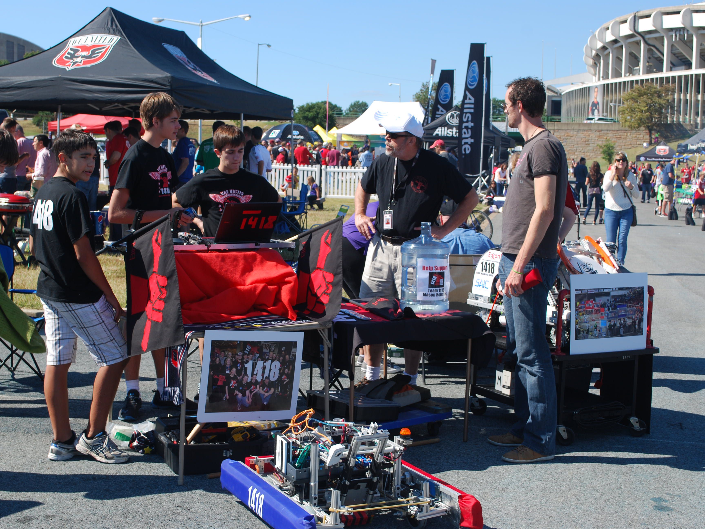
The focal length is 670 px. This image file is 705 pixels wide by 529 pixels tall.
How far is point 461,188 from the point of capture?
4.70 meters

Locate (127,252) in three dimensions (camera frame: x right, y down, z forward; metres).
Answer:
(-1.21, -0.06, 3.56)

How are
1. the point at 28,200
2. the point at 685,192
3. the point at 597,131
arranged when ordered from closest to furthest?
the point at 28,200
the point at 685,192
the point at 597,131

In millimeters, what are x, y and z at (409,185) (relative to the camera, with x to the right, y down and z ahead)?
(394, -551, 4633)

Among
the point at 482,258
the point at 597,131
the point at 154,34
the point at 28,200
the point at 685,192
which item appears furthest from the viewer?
the point at 597,131

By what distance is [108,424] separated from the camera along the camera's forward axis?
4.18 m

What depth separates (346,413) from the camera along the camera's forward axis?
13.5 feet

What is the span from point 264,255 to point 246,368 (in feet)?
2.50

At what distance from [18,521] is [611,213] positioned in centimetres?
990

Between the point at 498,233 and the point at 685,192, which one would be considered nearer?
the point at 498,233

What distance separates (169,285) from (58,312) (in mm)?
767

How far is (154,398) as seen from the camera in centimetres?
470

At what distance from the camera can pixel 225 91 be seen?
1036 centimetres

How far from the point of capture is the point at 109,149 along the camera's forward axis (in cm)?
1077

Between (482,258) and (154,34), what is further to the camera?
(154,34)

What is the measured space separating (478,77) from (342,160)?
45.8 ft

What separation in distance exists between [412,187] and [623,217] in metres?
7.43

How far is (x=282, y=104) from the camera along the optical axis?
1209 cm

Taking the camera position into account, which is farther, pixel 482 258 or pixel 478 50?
pixel 478 50

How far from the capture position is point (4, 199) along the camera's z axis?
8.75 meters

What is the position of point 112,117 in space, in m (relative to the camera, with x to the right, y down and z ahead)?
(-7.97, -4.88, 22.03)

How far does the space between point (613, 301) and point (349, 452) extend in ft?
7.65

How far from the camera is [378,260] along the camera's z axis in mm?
4760
